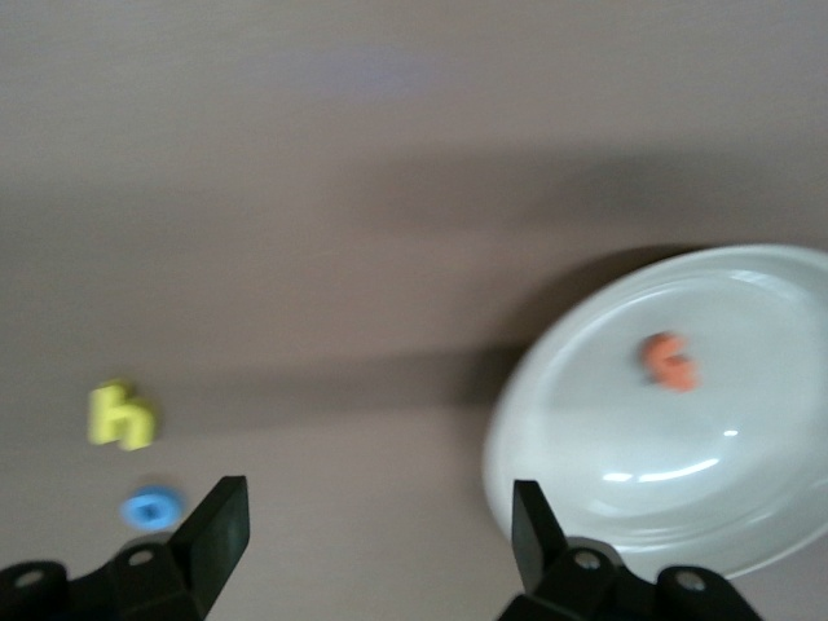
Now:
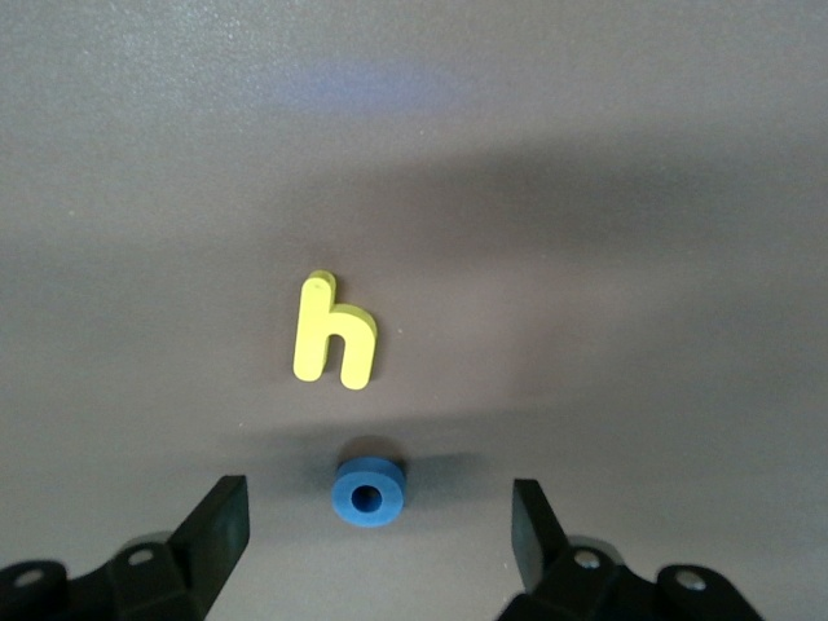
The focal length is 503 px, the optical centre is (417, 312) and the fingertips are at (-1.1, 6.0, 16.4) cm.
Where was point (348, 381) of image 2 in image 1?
[131, 444]
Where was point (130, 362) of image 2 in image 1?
out of view
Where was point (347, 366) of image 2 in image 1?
[132, 436]
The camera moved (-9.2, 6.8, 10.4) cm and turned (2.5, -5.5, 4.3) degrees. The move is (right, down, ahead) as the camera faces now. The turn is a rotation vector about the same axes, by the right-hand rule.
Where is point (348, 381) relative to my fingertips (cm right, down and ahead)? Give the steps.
In image 1: (131, 444)
Lens distortion: small
Corrected for the turn = (131, 444) rotated by (-2.5, 5.5, -4.3) degrees = (199, 480)
Disparity in x = 199 − 348 = -149 px
Pixels from centre = 199 − 417 = -218 px
Depth = (focal length × move right − pixels from centre × move ahead) / disparity = (503 × (-9.2) − (-218) × 10.4) / (-149) = (-4627.6 − (-2267.2)) / (-149) = -2360.4 / (-149) = 15.8 cm
Right of the camera = (x − centre x) × depth / focal length = (348 − 417) × 15.8 / 503 = -2.2 cm
Down from the camera = (y − centre y) × depth / focal length = (381 − 312) × 15.8 / 503 = 2.2 cm
From the fingertips = (right, down, depth) − fingertips = (-2.2, 2.2, 15.8) − (-1.1, 6.0, 16.4) = (-1.1, -3.8, -0.6) cm
If I closed now, would that point be between the fingertips? no
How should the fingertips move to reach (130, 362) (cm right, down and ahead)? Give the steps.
In image 1: out of view, so can't triangulate
Depth ≈ 16.0 cm
Right of the camera = (x − centre x) × depth / focal length = (130 − 417) × 16.0 / 503 = -9.1 cm
Down from the camera = (y − centre y) × depth / focal length = (362 − 312) × 16.0 / 503 = 1.6 cm
From the fingertips = (right, down, depth) − fingertips = (-9.1, 1.6, 16.0) − (-1.1, 6.0, 16.4) = (-8.0, -4.4, -0.4) cm
If I closed now, would that point be between the fingertips? no
